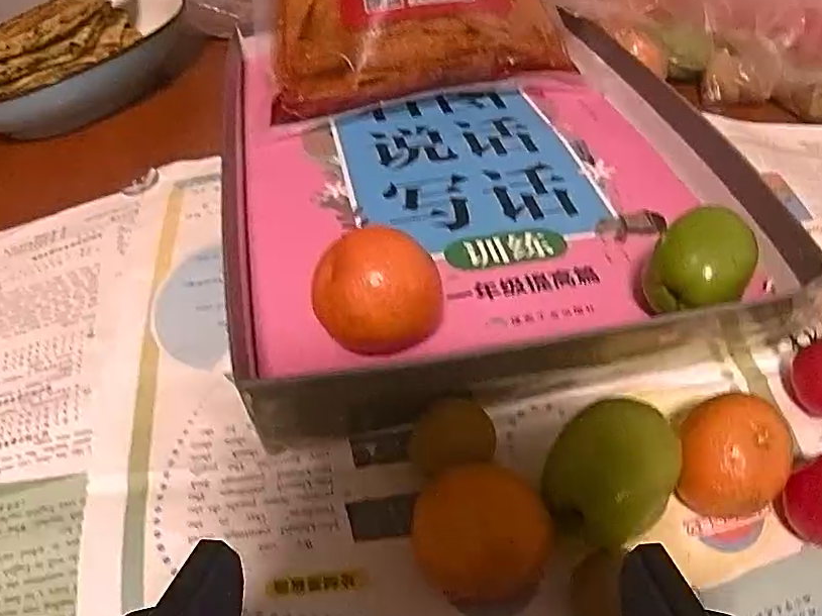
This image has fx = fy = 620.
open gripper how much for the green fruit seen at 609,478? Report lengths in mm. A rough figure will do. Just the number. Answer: 37
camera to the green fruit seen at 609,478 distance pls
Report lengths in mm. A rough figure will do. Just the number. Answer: 163
